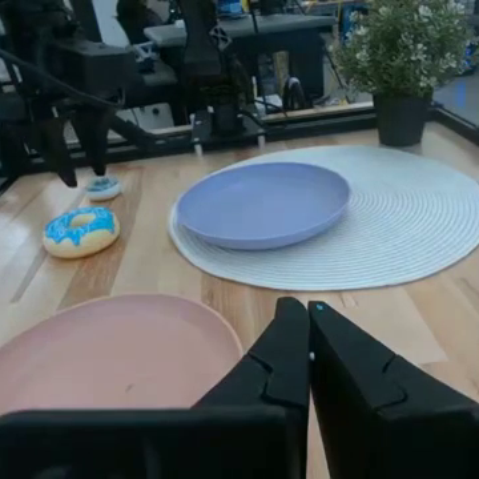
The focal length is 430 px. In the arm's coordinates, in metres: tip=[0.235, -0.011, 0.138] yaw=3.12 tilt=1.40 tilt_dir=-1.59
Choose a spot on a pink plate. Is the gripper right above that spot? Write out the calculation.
Pink plate: pixel (137, 350)
Spot straight below the gripper: below the image
Gap right in the image ≈ -0.115 m
Gap up in the image ≈ 0.156 m
Image right, in the arm's axes = (cos(yaw), sin(yaw)) = (cos(3.12), sin(3.12)) = (-1.000, 0.022)
Image up, in the arm's axes = (-sin(yaw), cos(yaw)) = (-0.022, -1.000)
Move = gap right · image right + gap up · image up = -0.115 · (-1.000, 0.022) + 0.156 · (-0.022, -1.000) = (0.112, -0.159) m
New position = tip + move = (0.235, -0.011) + (0.112, -0.159) = (0.347, -0.170) m
Length of the move = √(0.112² + (-0.159)²) = 0.194 m
Lined up (within 0.02 m)? 0.194 ≥ 0.02, so no
